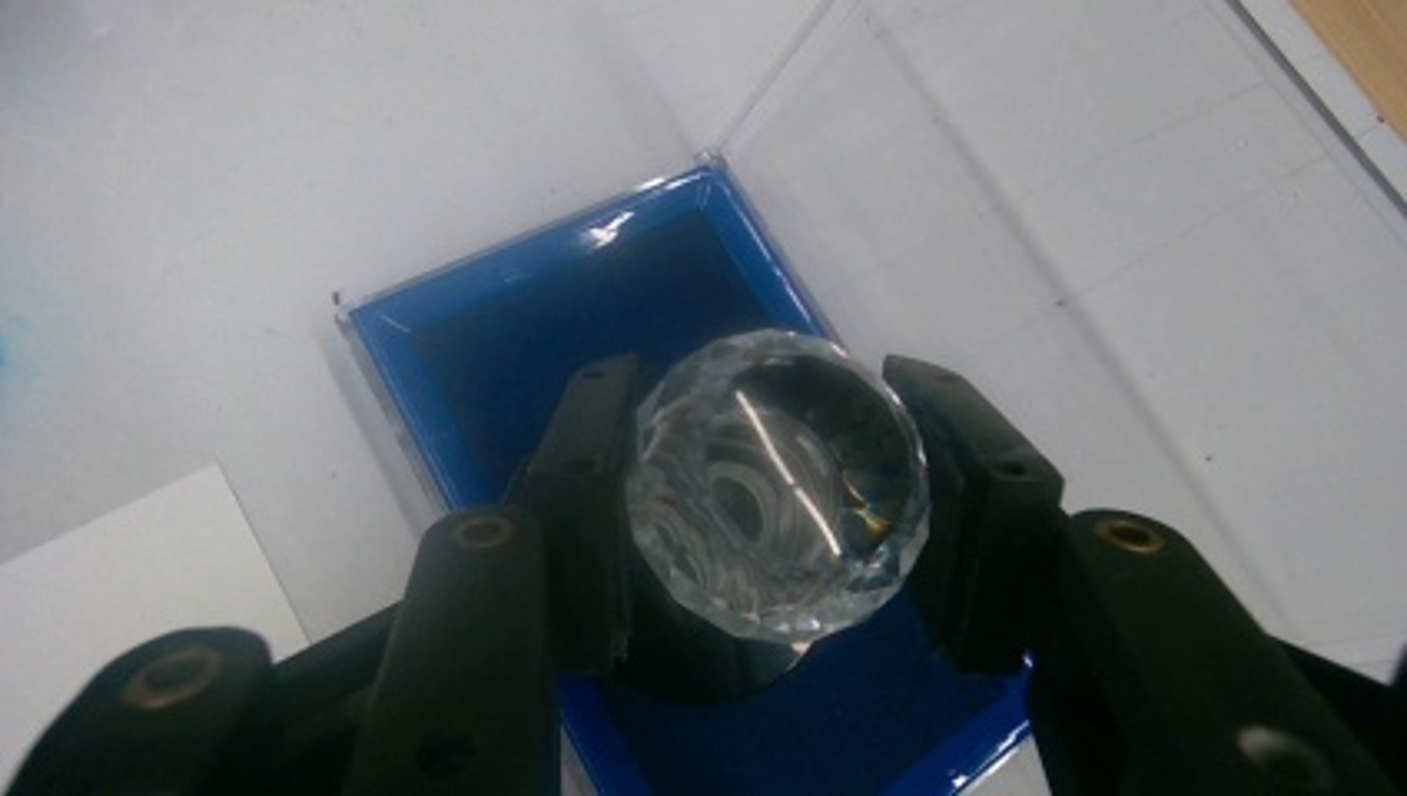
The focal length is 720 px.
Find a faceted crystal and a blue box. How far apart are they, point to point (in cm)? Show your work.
Faceted crystal: pixel (774, 482), depth ≈ 8.6 cm
Blue box: pixel (499, 356), depth ≈ 13.8 cm
Gap across the image ≈ 5.1 cm
Depth gap = 13.8 − 8.6 = 5.2 cm
Distance = √(gap across the image² + depth gap²) = √(5.1² + 5.2²) = 7.3 cm
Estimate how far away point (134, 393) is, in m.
0.137
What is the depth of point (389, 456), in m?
0.143
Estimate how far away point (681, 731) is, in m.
0.121
